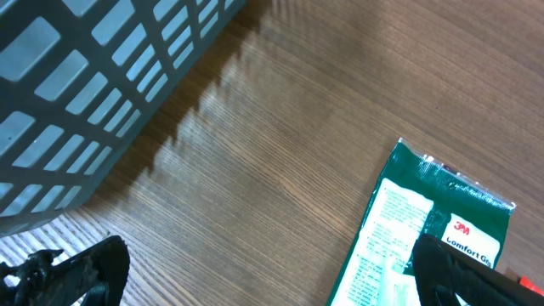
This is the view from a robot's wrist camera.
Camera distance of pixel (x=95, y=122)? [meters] 0.178
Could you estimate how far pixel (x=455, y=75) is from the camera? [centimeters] 31.1
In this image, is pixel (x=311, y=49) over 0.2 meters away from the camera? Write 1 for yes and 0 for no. 1
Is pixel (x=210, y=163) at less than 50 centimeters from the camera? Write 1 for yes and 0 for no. 1
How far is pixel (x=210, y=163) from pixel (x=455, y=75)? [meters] 0.289
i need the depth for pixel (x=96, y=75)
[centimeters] 15.4
